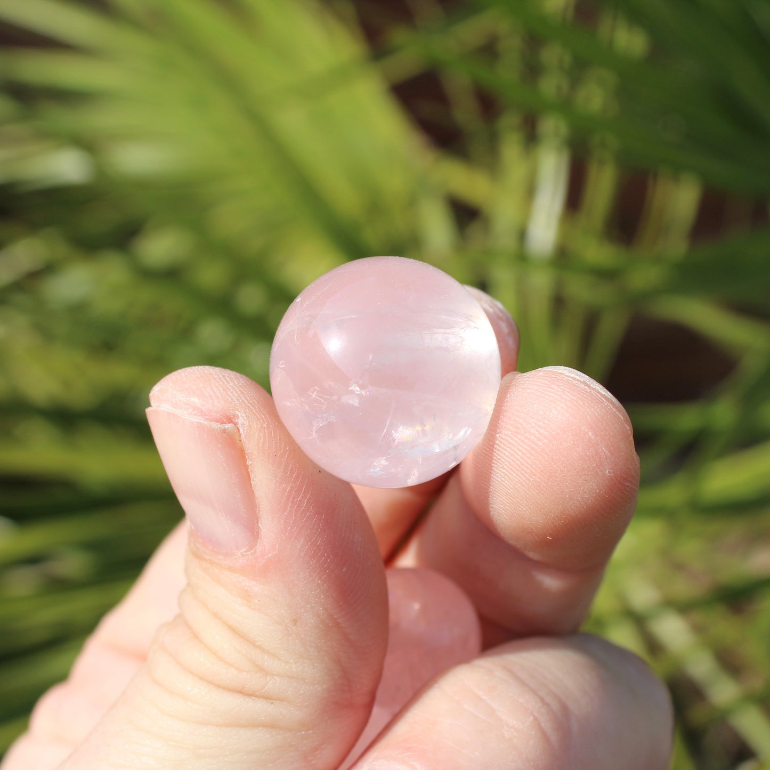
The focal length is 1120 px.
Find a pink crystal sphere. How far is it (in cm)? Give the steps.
Pixel: (386, 372)
Opposite edges: (333, 270), (438, 475)
Span in pixels = sqrt((438 - 333)**2 + (475 - 270)**2) = 230 px
Physical span ~ 2.2 cm
Depth = focal length * physical span / span in pixels = 1120 * 2.2 / 230 = 10.7 cm
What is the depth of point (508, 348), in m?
0.123
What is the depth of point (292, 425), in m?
0.110
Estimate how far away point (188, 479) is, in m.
0.110
